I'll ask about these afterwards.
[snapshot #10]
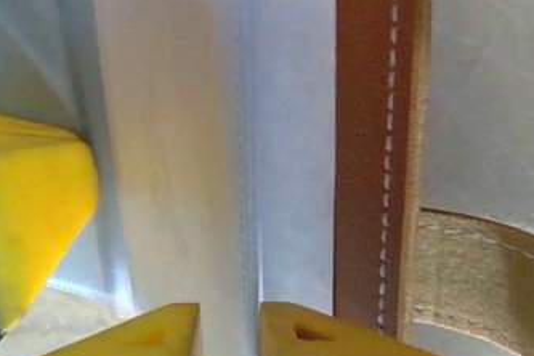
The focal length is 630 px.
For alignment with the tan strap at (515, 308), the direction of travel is right.
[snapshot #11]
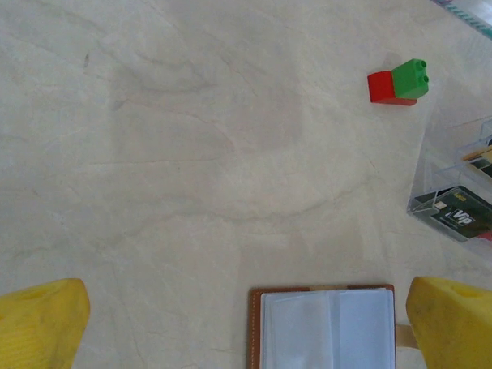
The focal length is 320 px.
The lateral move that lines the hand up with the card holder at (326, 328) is 7 centimetres to the right.
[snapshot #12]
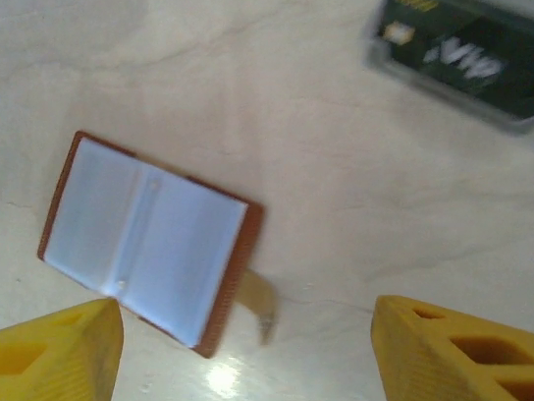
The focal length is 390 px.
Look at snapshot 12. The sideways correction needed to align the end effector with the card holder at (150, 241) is 6 centimetres to the left.
